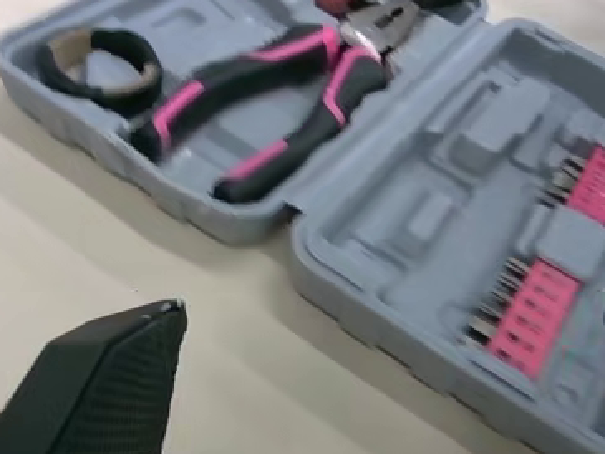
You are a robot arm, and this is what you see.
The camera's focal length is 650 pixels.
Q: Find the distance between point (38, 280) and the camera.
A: 20.3 cm
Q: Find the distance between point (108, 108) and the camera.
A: 23.8 cm
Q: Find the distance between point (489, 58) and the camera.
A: 29.3 cm
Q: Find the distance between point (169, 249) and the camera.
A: 21.6 cm
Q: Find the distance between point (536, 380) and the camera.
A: 18.7 cm
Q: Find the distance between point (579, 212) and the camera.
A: 23.0 cm
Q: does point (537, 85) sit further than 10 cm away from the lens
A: yes
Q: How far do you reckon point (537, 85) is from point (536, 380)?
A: 14.9 cm
